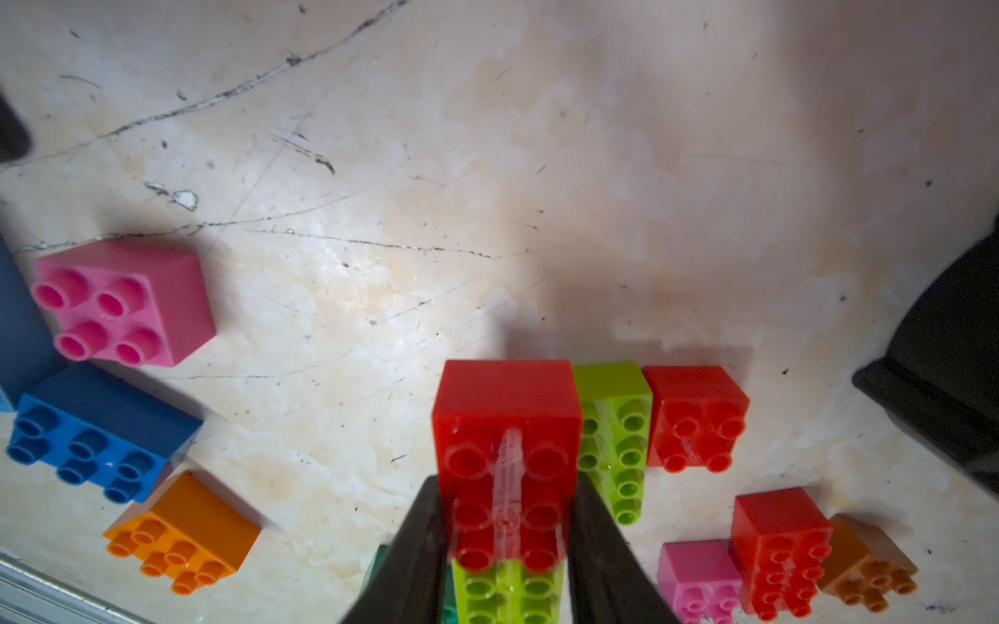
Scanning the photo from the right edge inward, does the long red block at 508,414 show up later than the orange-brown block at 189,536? No
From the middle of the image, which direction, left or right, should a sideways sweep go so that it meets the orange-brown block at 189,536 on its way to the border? Left
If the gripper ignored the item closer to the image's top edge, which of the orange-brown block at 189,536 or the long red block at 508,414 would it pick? The orange-brown block
